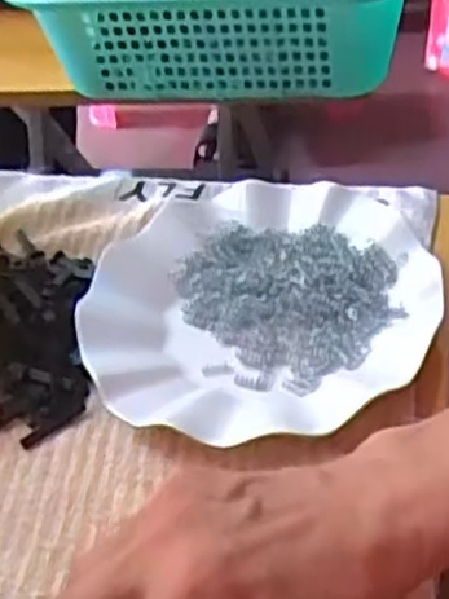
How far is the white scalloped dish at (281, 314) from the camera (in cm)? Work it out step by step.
Edge pixels: (74, 316), (443, 314)
Physical size ≈ 19.5 cm
Apparent size = sqrt((443 - 74)^2 + (316 - 314)^2) = 369 px
Focal length ≈ 930 px
Distance from the camera = focal length * physical size / apparent size = 930 * 19.5 / 369 = 49.1 cm
